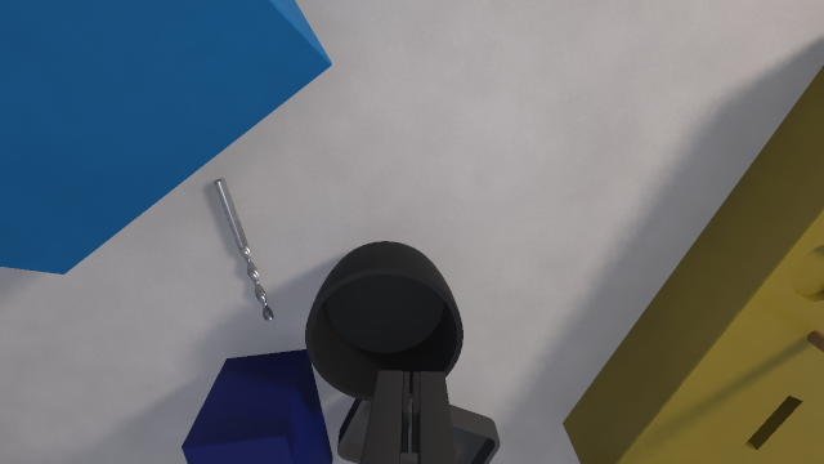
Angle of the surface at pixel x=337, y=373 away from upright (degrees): 3
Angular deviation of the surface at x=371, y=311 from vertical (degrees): 90
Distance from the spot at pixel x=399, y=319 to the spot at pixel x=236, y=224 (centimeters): 7
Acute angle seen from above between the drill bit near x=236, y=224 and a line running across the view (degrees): 79
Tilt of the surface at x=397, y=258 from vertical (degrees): 4
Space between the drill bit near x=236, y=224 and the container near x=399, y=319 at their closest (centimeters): 2
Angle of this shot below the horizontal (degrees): 68
